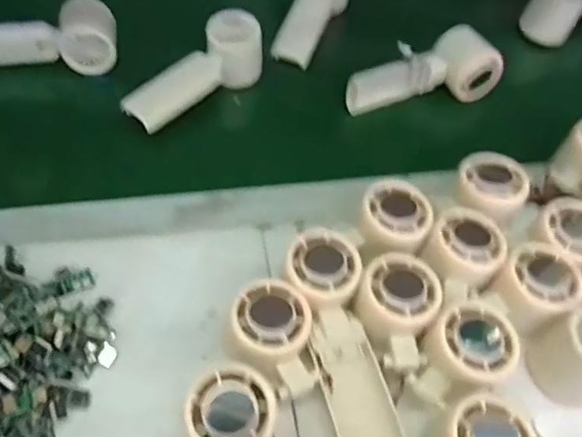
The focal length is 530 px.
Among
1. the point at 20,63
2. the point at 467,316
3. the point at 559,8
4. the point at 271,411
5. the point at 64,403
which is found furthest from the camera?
the point at 559,8

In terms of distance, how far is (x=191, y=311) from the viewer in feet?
1.335

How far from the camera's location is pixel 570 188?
1.644 ft

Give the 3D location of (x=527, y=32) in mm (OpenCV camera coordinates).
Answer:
(282, -223, 673)

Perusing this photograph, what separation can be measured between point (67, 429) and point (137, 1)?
630 mm

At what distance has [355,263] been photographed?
15.00 inches

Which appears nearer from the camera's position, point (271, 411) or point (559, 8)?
point (271, 411)

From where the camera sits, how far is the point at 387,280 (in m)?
0.376

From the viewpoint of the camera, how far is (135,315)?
0.395 metres

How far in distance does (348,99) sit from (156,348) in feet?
1.069

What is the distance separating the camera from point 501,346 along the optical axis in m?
0.358

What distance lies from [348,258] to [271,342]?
0.282 ft

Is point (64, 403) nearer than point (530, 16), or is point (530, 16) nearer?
point (64, 403)

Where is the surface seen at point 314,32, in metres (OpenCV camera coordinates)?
(0.024, -0.206, 0.608)

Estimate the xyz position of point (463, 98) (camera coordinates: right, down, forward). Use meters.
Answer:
(0.182, -0.126, 0.588)

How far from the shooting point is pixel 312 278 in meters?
0.371

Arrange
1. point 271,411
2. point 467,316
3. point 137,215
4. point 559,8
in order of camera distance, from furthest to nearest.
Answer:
1. point 559,8
2. point 137,215
3. point 467,316
4. point 271,411

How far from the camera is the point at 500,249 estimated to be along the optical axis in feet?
1.331

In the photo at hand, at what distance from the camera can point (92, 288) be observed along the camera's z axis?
397 mm

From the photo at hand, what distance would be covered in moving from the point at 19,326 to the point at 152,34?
0.588 m

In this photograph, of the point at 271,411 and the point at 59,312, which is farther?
the point at 59,312

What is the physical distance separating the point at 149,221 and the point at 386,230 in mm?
198

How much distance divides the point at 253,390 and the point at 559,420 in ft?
0.734
